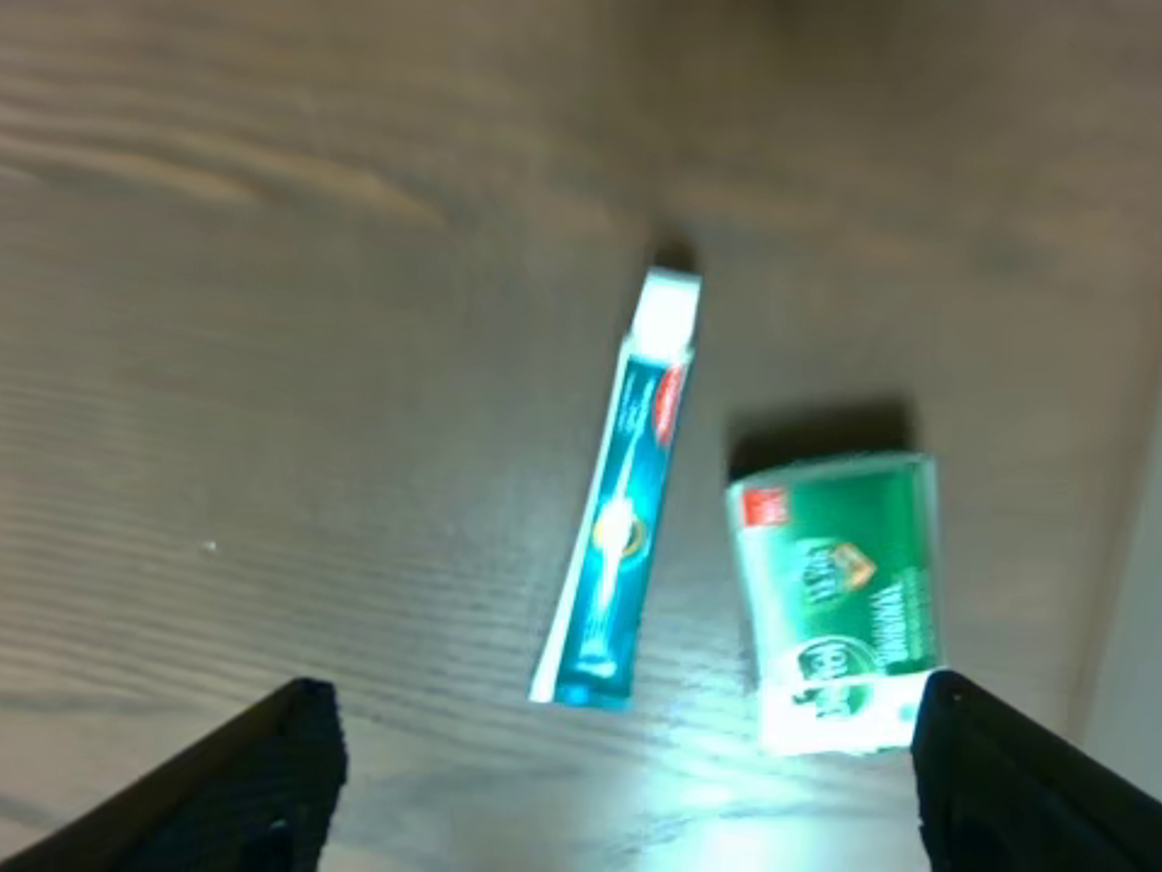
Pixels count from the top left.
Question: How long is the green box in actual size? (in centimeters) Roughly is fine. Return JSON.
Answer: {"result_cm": 9}

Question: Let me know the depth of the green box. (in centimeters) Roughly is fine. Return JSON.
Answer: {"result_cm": 22}

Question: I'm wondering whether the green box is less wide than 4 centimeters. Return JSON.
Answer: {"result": false}

